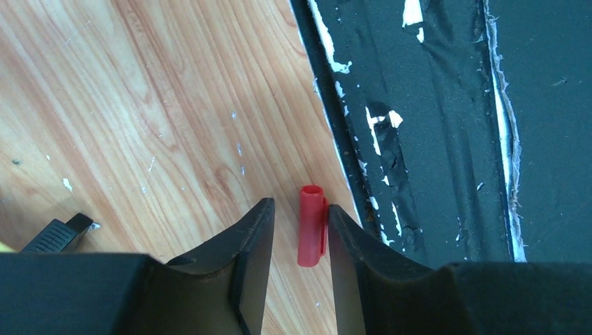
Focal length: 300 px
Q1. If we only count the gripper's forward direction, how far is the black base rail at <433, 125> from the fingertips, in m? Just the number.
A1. 0.020

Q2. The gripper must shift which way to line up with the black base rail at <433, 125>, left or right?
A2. right

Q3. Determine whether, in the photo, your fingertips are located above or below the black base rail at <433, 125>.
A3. below

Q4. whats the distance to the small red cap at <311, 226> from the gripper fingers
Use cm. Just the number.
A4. 1.1

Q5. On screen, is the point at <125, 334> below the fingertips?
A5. yes

